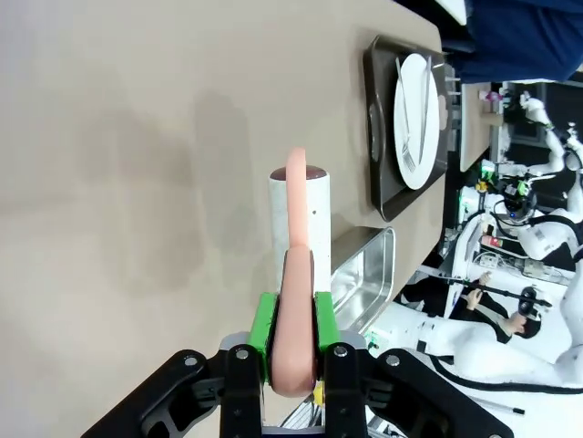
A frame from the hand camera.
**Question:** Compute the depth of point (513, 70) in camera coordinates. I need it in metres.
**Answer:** 1.098

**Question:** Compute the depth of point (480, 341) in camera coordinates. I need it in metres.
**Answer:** 0.717

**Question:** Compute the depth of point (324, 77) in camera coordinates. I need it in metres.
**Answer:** 0.367

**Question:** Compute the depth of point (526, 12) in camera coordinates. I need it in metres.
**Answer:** 0.938

